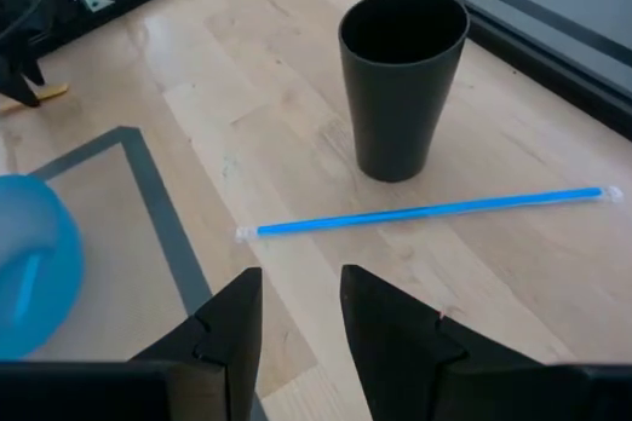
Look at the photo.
From the camera's perspective, should a hand pushing the black cup at (403, 29) sideways toward the gripper start on its right or left side?
right
Which way would a fan aimed from the blue straw at (587, 194) at the black cup at (403, 29) push the air, right or left as seen by the camera?
left
Which way should the blue straw at (587, 194) slide to reach the farther side edge of the photo, right or left?
left
